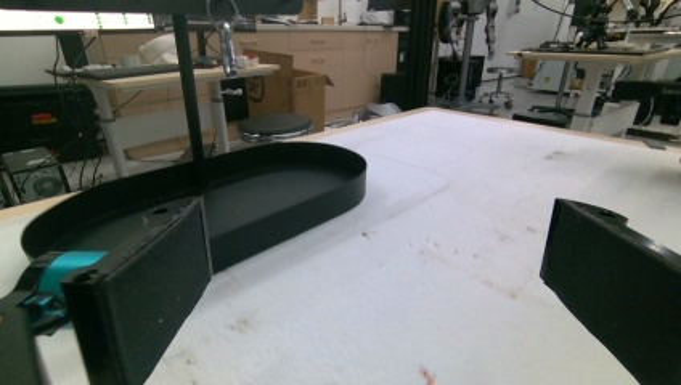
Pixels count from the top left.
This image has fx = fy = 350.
Find the distance between the point at (x=456, y=159) and the camera. Measure in inches. Return JSON.
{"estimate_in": 18.8}
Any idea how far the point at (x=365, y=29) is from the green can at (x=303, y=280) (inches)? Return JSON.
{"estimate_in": null}
Is there a white mat in view? Return JSON.
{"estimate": true}
